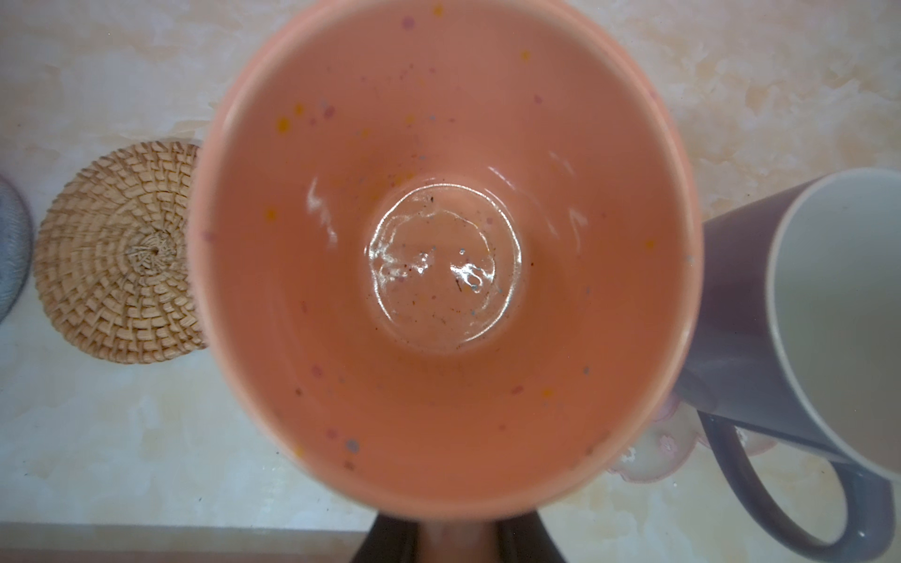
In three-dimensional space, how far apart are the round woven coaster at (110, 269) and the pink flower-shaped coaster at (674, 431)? Approx. 30.6 centimeters.
